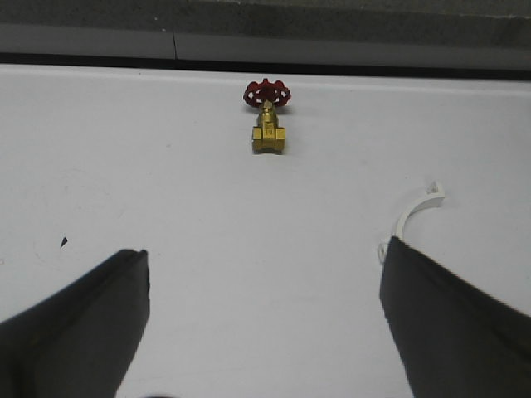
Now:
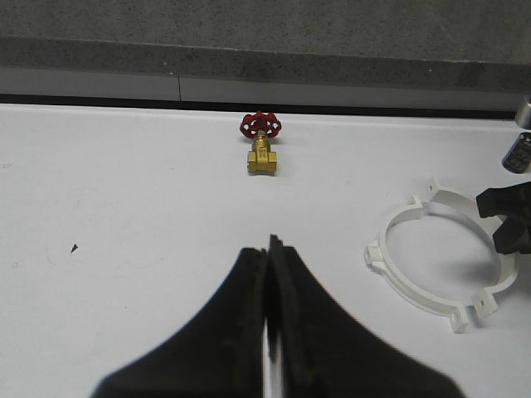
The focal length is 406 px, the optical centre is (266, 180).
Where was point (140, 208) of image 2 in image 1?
[134, 194]
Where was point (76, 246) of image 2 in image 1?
[66, 240]
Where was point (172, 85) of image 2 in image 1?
[166, 42]
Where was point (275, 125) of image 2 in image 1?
[283, 94]
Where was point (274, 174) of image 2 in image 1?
[281, 152]
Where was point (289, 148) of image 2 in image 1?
[300, 118]
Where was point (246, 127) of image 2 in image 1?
[250, 95]
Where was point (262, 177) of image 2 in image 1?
[268, 155]
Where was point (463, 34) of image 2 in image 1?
out of view
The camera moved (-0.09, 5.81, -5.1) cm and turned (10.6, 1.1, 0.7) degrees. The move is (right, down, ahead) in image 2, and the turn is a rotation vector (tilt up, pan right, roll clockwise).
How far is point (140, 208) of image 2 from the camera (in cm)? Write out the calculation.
Match in image 1: (134, 194)
Lens distortion: small
Without the rotation = (134, 194) rotated by (-10.6, -1.1, -0.7) degrees = (123, 273)
Disparity in y = 273 - 208 = 65 px
Pixels from centre = 273 - 180 = 93 px
Depth = (focal length × move down - pixels from centre × move ahead) / disparity = (406 × 5.81 - 93 × (-5.1)) / 65 = (2358.86 - (-474.3)) / 65 = 2833.16 / 65 = 43.6 cm
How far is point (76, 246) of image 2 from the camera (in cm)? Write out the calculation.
Match in image 1: (66, 240)
Lens distortion: small
Without the rotation = (66, 240) rotated by (-10.6, -1.1, -0.7) degrees = (48, 324)
Disparity in y = 324 - 246 = 78 px
Pixels from centre = 324 - 180 = 144 px
Depth = (focal length × move down - pixels from centre × move ahead) / disparity = (406 × 5.81 - 144 × (-5.1)) / 78 = (2358.86 - (-734.4)) / 78 = 3093.26 / 78 = 39.7 cm
